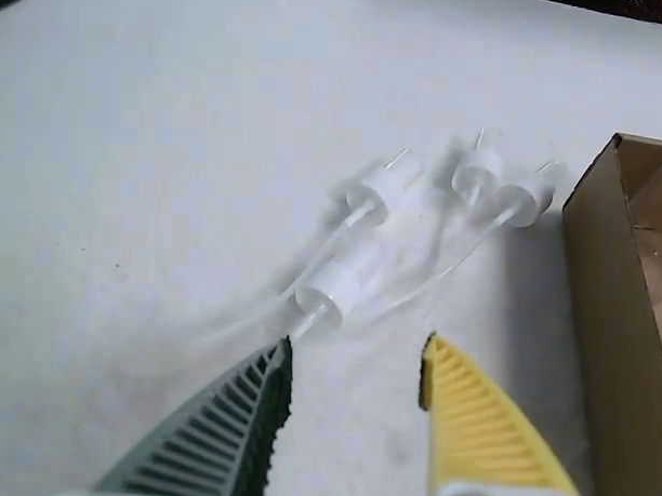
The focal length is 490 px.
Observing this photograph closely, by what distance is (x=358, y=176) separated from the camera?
0.258 metres

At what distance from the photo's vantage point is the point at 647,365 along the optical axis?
166mm

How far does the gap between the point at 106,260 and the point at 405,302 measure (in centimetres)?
13.1

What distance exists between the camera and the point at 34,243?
8.33 inches

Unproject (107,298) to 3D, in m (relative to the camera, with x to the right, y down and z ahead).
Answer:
(-0.092, 0.021, 0.201)

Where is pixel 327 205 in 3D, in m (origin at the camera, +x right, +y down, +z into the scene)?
(-0.002, -0.021, 0.244)

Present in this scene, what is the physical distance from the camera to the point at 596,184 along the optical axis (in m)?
0.227

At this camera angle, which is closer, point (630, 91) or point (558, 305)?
point (558, 305)

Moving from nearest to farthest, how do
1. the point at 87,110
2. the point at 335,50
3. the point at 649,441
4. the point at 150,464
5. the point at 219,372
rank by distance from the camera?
the point at 150,464, the point at 649,441, the point at 219,372, the point at 87,110, the point at 335,50

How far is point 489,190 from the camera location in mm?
248

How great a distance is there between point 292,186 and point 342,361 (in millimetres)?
96

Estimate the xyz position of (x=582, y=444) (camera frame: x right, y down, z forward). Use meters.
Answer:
(0.097, 0.076, 0.189)

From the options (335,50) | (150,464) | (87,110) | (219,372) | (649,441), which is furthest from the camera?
(335,50)

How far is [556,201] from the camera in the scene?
0.858 ft

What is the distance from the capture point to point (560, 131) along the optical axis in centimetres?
30.4

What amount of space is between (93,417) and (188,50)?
8.82 inches

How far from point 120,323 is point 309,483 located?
0.096 meters

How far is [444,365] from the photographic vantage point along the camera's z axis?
0.112 m

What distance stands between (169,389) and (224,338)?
28mm

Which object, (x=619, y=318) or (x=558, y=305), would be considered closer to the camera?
(x=619, y=318)

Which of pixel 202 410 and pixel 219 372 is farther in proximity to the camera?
pixel 219 372

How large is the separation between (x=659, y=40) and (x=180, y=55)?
363 mm

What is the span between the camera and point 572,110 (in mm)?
318
